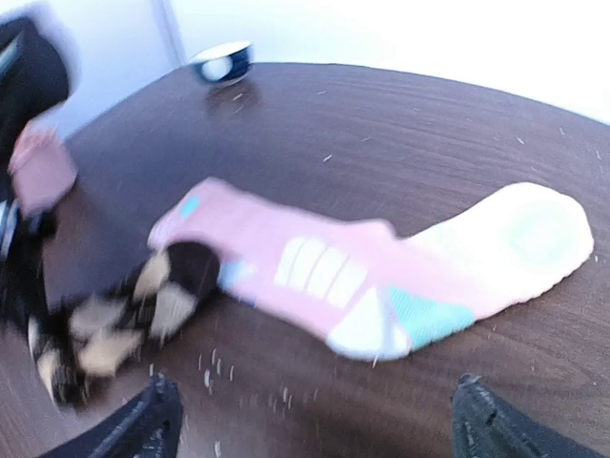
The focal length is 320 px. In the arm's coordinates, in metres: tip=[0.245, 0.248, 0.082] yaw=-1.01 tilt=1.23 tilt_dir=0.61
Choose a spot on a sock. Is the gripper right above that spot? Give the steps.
Sock: at (377, 295)
Spot straight below the gripper: (336, 437)
Gap right in the image ≈ 0.030 m
Gap up in the image ≈ 0.077 m
Image right, in the arm's axes = (cos(yaw), sin(yaw)) = (cos(-1.01), sin(-1.01)) = (0.532, -0.847)
Image up, in the arm's axes = (-sin(yaw), cos(yaw)) = (0.847, 0.532)
Move = gap right × image right + gap up × image up = 0.030 × (0.532, -0.847) + 0.077 × (0.847, 0.532) = (0.081, 0.016) m
Target = tip + move = (0.245, 0.248) + (0.081, 0.016) = (0.326, 0.264) m
Length of the move = √(0.081² + 0.016²) = 0.083 m
Lined up (within 0.02 m)? 0.083 ≥ 0.02, so no
